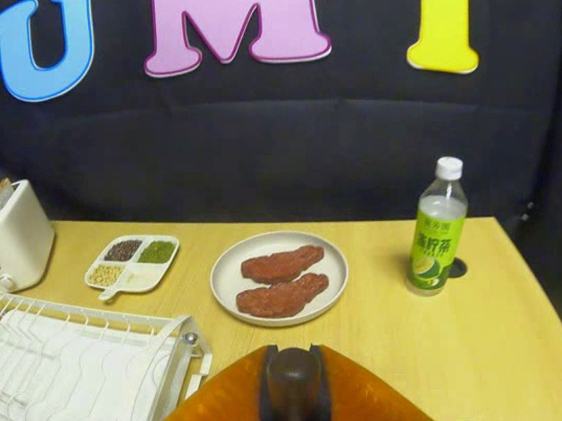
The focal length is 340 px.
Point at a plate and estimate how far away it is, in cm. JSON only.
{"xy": [272, 242], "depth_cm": 52.2}
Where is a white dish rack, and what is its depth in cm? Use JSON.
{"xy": [59, 373], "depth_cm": 31.9}
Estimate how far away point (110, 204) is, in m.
0.68
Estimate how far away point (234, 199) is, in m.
0.67
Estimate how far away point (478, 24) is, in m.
0.50
